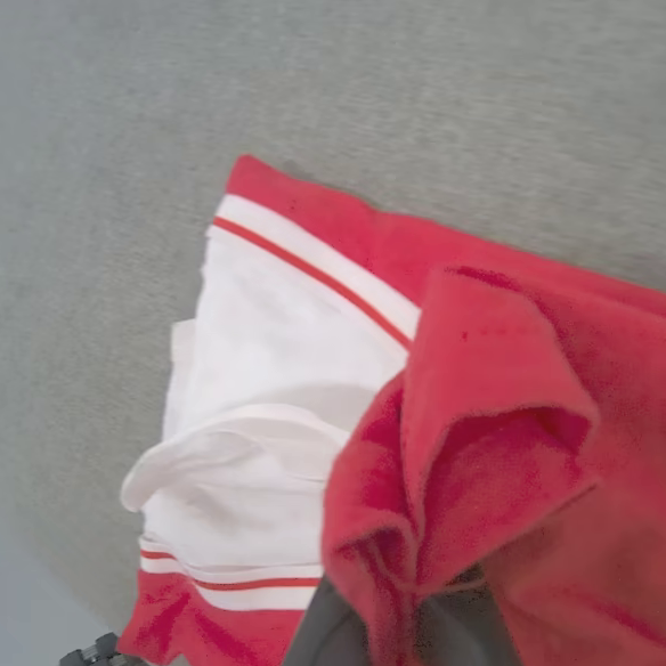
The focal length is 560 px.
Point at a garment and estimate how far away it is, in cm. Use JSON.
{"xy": [286, 348], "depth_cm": 19.3}
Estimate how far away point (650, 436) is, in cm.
14.3
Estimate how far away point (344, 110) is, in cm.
21.7
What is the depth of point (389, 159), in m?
0.206
